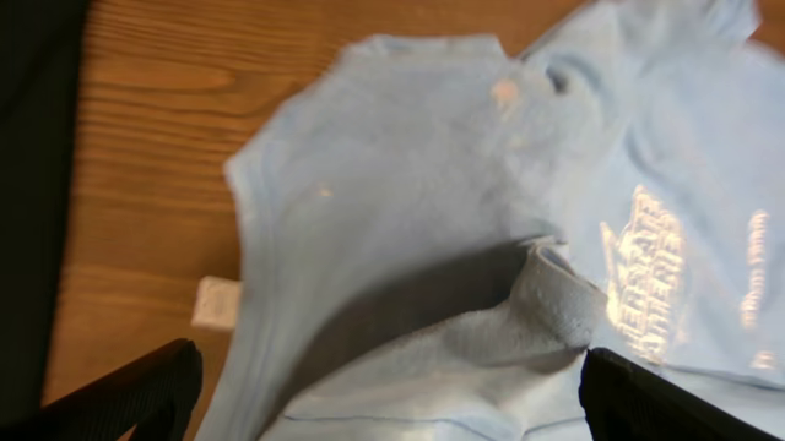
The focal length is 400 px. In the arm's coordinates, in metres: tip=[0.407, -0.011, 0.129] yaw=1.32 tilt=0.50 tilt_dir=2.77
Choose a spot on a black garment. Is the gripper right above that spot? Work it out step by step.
Black garment: pixel (42, 23)
Spot straight below the gripper: (375, 289)
Gap right in the picture: about -0.186 m
Gap up in the picture: about 0.145 m
Picture right, in the arm's axes = (cos(yaw), sin(yaw)) = (cos(1.32), sin(1.32)) = (0.248, 0.969)
Picture up, in the arm's axes = (-sin(yaw), cos(yaw)) = (-0.969, 0.248)
Move = gap right * picture right + gap up * picture up = -0.186 * (0.248, 0.969) + 0.145 * (-0.969, 0.248) = (-0.187, -0.144) m
New position = tip + move = (0.407, -0.011) + (-0.187, -0.144) = (0.220, -0.155) m
Length of the move = sqrt((-0.187)^2 + (-0.144)^2) = 0.236 m
Lined up (within 0.02 m)? 0.236 >= 0.02, so no
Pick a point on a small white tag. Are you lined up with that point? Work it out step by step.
Small white tag: pixel (216, 308)
Spot straight below the gripper: (375, 289)
Gap right in the picture: about -0.091 m
Gap up in the picture: about -0.011 m
Picture right, in the arm's axes = (cos(yaw), sin(yaw)) = (cos(1.32), sin(1.32)) = (0.248, 0.969)
Picture up, in the arm's axes = (-sin(yaw), cos(yaw)) = (-0.969, 0.248)
Move = gap right * picture right + gap up * picture up = -0.091 * (0.248, 0.969) + (-0.011) * (-0.969, 0.248) = (-0.012, -0.091) m
New position = tip + move = (0.407, -0.011) + (-0.012, -0.091) = (0.395, -0.102) m
Length of the move = sqrt((-0.012)^2 + (-0.091)^2) = 0.092 m
Lined up (within 0.02 m)? 0.092 >= 0.02, so no
